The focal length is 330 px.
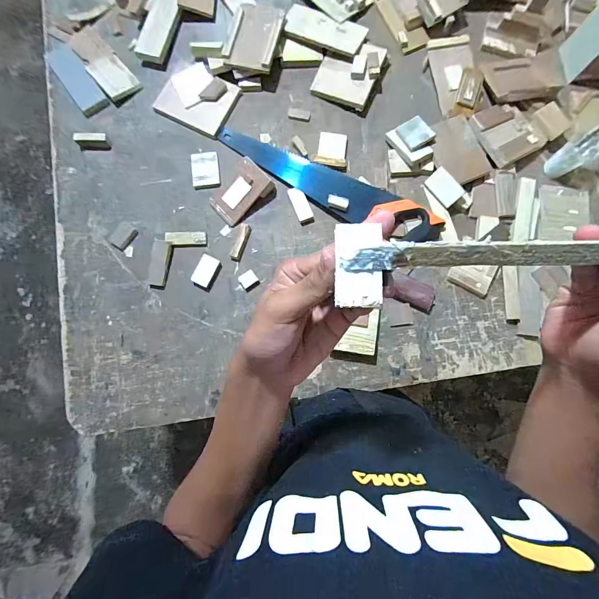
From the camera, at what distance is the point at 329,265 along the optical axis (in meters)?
0.204

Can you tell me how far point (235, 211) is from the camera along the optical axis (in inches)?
29.07

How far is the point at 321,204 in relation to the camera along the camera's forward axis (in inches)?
29.30

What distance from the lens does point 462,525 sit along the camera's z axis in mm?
227

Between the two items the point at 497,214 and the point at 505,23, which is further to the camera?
the point at 505,23

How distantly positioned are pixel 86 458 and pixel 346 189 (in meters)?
1.630

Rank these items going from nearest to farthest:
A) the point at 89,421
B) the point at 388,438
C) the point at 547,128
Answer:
1. the point at 388,438
2. the point at 89,421
3. the point at 547,128

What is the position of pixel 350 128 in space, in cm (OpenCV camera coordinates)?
(12.2, -40.0, 79.1)

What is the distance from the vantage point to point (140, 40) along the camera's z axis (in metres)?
0.799

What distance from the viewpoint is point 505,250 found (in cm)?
18.8

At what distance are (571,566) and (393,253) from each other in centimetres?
22.4

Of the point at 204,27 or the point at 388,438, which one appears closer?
the point at 388,438

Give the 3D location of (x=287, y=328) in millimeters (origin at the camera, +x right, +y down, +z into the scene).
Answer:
(-8, 21, 232)

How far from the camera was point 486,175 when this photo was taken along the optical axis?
2.453 ft

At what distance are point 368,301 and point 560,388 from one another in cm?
20.1

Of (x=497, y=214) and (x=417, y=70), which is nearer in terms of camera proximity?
(x=497, y=214)

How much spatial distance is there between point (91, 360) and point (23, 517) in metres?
1.440

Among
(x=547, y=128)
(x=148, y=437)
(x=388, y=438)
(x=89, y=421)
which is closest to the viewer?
(x=388, y=438)

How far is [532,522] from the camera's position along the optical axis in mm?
236

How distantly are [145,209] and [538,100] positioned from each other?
93.8cm

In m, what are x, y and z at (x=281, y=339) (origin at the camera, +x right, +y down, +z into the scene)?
(-0.013, 0.028, 0.233)

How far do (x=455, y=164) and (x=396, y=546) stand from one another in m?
0.760

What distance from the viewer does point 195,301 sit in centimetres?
71.6
